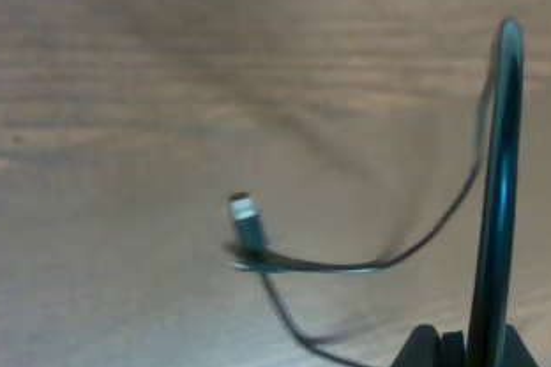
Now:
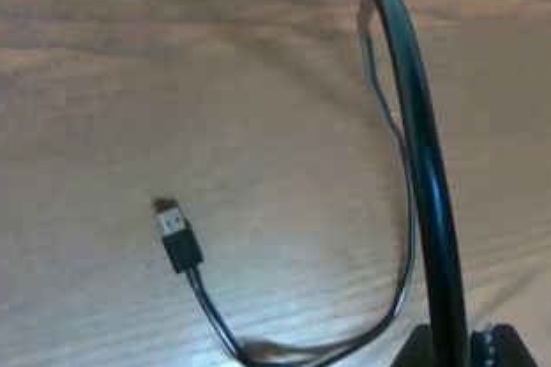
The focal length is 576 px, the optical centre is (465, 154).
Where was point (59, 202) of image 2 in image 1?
[106, 256]
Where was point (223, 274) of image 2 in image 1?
[244, 322]
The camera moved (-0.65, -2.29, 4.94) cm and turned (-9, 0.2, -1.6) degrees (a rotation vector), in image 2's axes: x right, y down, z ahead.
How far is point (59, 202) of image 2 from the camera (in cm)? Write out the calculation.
In image 1: (106, 256)
Lens distortion: too large to triangulate
Estimated depth ≈ 28.4 cm
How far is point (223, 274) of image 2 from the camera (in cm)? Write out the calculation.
In image 1: (244, 322)
Lens distortion: small
Without the rotation = (244, 322) rotated by (9, -0.2, 1.6) degrees = (245, 222)
Shift in y = 222 − 274 = -52 px
Pixels from centre = 222 − 154 = 68 px
Depth = (focal length × move down − pixels from centre × move ahead) ÷ shift = (576 × (-2.29) − 68 × 4.94) ÷ (-52) = (-1319.04 − 335.92) ÷ (-52) = -1654.96 ÷ (-52) = 31.8 cm
